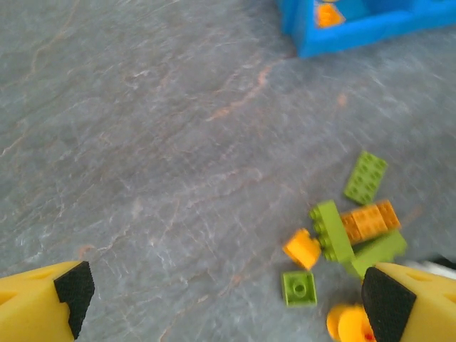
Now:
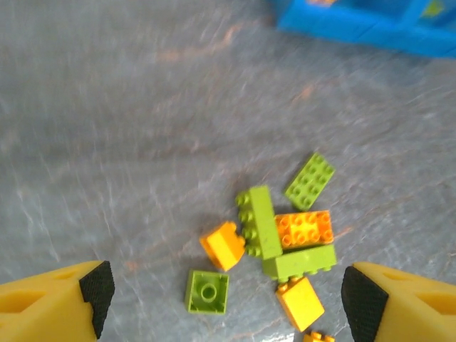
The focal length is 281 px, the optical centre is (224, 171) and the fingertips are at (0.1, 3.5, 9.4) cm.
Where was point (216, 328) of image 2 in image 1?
[314, 316]
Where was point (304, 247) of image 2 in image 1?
[374, 239]
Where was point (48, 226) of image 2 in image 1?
[175, 261]
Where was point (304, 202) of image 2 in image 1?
[365, 198]
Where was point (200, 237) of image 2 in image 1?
[282, 246]
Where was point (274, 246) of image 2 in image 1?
[346, 248]
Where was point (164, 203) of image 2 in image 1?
[247, 226]
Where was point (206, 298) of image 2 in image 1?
[299, 294]
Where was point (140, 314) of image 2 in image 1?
[252, 313]
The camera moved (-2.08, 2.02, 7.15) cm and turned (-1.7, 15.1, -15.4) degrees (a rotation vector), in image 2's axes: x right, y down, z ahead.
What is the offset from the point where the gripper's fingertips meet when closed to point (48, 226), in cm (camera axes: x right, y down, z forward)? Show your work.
In image 1: (175, 261)
Lens distortion: small, but the shift is too small to rely on once the turn is undone
Depth ~ 22.5 cm
Right of the camera = (x - centre x) * depth / focal length = (48 - 224) * 22.5 / 281 = -14.1 cm
Down from the camera = (y - centre y) * depth / focal length = (226 - 171) * 22.5 / 281 = 4.4 cm
Offset = (right, down, depth) - fingertips = (-14.1, 4.4, 22.5) - (0.1, 3.5, 9.4) = (-14.2, 0.9, 13.1) cm
Would the fingertips close on that exact spot? no
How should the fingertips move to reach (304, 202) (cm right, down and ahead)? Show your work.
In image 1: (365, 198)
Lens distortion: small
Without the rotation = (365, 198) rotated by (1.7, -15.1, 15.4) degrees = (272, 212)
Shift in x = 272 - 304 = -32 px
Pixels from centre = 272 - 224 = 48 px
Depth = (focal length * move right - pixels from centre * move ahead) / shift = (281 * (-2.08) - 48 * 7.15) / (-32) = (-584.48 - 343.2) / (-32) = -927.68 / (-32) = 29.0 cm
Right of the camera = (x - centre x) * depth / focal length = (304 - 224) * 29.0 / 281 = 8.3 cm
Down from the camera = (y - centre y) * depth / focal length = (202 - 171) * 29.0 / 281 = 3.2 cm
Offset = (right, down, depth) - fingertips = (8.3, 3.2, 29.0) - (0.1, 3.5, 9.4) = (8.2, -0.3, 19.6) cm
Would the fingertips close on that exact spot? no
